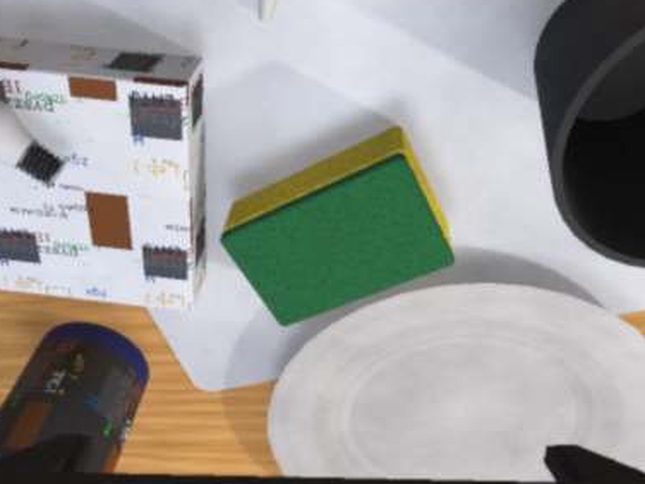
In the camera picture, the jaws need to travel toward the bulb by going up.
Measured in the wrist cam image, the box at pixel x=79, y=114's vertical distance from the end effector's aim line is 5.7 cm up.
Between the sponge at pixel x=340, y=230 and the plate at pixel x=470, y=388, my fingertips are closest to the sponge.
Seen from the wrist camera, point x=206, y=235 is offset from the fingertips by 4.6 cm left.
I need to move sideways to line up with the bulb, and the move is 11.0 cm left.
